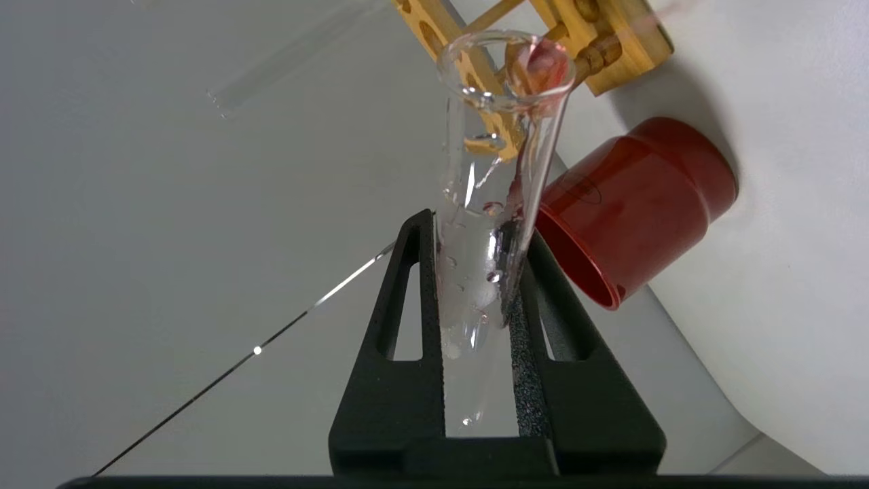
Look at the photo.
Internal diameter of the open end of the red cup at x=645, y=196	7 centimetres
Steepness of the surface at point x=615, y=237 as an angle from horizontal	78°
